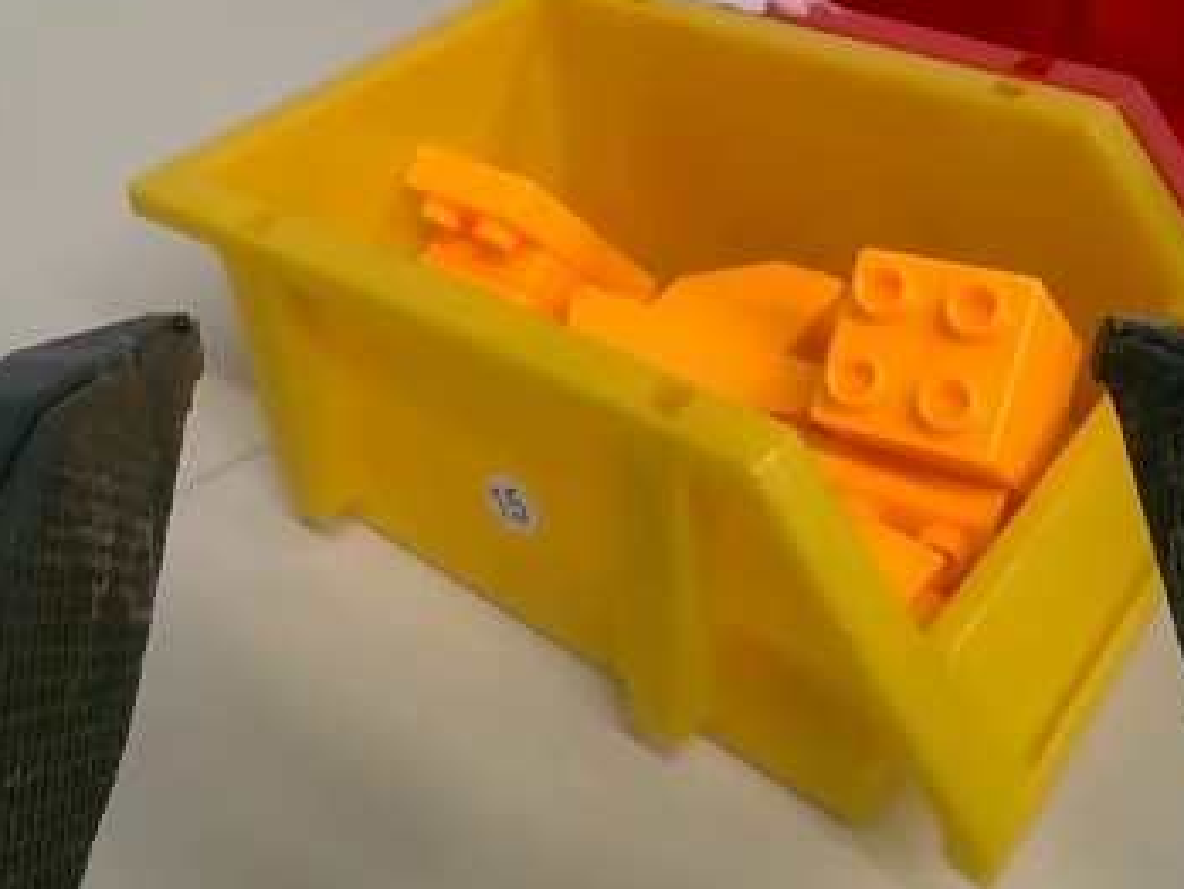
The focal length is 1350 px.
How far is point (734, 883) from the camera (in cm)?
19.9
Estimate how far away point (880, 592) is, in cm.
17.1
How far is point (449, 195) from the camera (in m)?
0.28
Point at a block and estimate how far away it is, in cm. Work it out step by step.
Location: (951, 371)
Edge pixels: (835, 328), (1069, 398)
Size in the image = √((1069 − 835)² + (398 − 328)²) = 244 px
Real size ≈ 4.1 cm
Depth = focal length × real size / size in the image = 1350 × 4.1 / 244 = 22.7 cm
